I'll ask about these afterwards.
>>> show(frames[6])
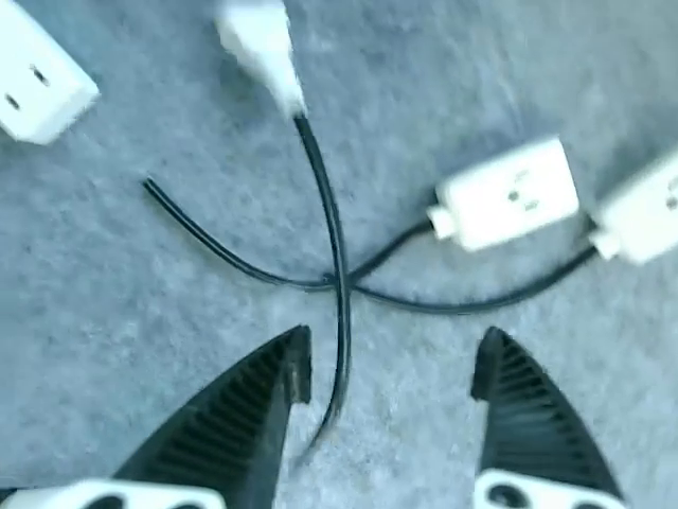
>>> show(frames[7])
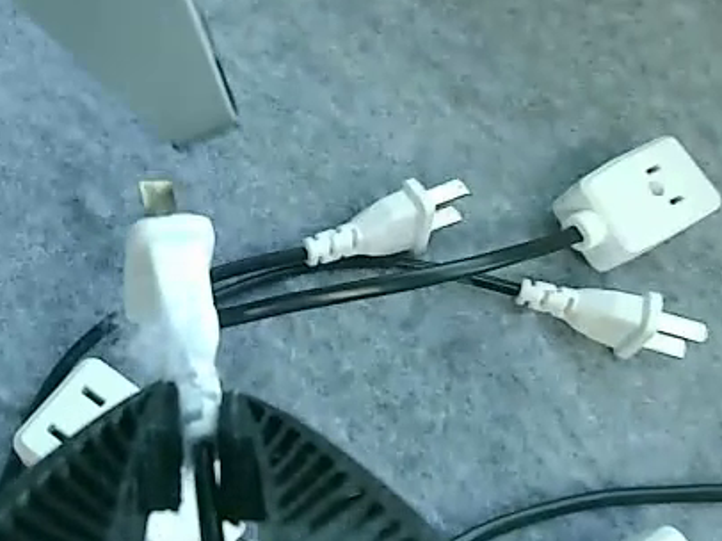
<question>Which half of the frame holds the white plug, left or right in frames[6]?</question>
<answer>Right.</answer>
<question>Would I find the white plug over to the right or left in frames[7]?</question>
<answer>Right.</answer>
